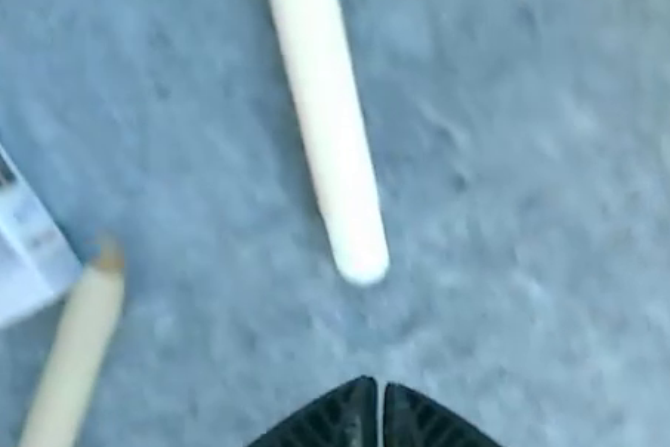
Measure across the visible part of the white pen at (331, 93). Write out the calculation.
Real size: about 1.2 cm
Edge pixels: (294, 102), (356, 88)
Size in pixels = sqrt((356 - 294)^2 + (102 - 88)^2) = 64 px
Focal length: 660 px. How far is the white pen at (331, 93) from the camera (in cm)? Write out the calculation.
Distance from the camera = focal length * real size / size in pixels = 660 * 1.2 / 64 = 12.4 cm
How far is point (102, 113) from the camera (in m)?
0.14
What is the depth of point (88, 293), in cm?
14.2
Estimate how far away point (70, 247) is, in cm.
14.3
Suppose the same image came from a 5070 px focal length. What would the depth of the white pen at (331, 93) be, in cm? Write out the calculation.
Distance from the camera = focal length * real size / size in pixels = 5070 * 1.2 / 64 = 95.1 cm
